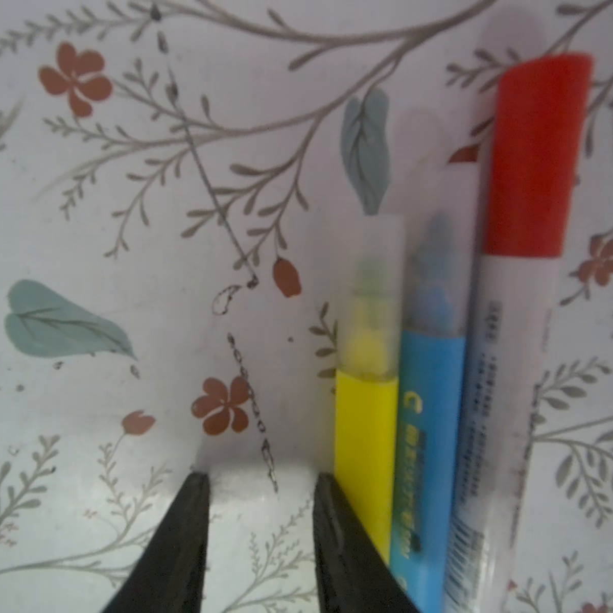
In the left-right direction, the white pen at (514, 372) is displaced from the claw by 0.06 m right.
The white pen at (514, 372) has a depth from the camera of 0.08 m.
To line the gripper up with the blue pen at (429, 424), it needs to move 0.04 m right.
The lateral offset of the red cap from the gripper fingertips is 0.06 m right.
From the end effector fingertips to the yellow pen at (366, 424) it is 0.04 m.
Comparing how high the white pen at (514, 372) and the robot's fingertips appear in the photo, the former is higher.
